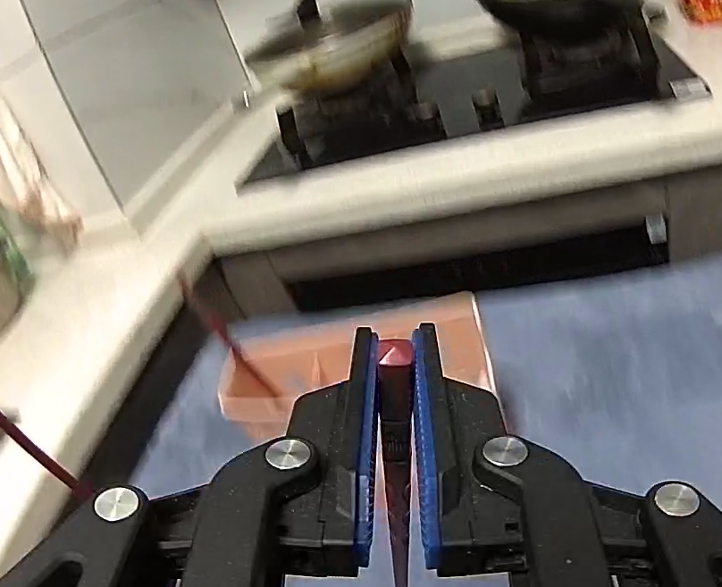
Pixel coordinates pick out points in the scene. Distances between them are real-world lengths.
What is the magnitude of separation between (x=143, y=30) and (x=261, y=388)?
82.9 centimetres

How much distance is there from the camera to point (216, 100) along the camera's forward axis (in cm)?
114.9

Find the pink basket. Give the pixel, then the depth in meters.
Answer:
(296,369), 0.428 meters

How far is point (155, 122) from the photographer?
95.5cm

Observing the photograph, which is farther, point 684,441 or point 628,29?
point 628,29

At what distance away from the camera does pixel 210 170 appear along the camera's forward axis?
1037mm

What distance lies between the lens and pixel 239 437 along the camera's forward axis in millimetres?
558

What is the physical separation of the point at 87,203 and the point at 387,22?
0.598m

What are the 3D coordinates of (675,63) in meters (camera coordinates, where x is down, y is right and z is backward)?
(-0.346, 0.493, -0.712)

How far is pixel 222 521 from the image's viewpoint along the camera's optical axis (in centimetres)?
6.8

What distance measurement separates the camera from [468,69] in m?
0.997

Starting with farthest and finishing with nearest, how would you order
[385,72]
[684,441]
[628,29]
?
1. [385,72]
2. [628,29]
3. [684,441]

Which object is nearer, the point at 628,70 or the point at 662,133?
the point at 662,133

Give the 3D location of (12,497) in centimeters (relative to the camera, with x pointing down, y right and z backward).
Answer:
(23.7, -38.1, -49.2)

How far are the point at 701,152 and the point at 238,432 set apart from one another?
2.095ft

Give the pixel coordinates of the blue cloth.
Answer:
[707, 414]

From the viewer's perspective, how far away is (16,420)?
23.68 inches

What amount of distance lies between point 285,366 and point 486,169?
400mm

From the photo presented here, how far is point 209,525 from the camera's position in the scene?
6.7 centimetres
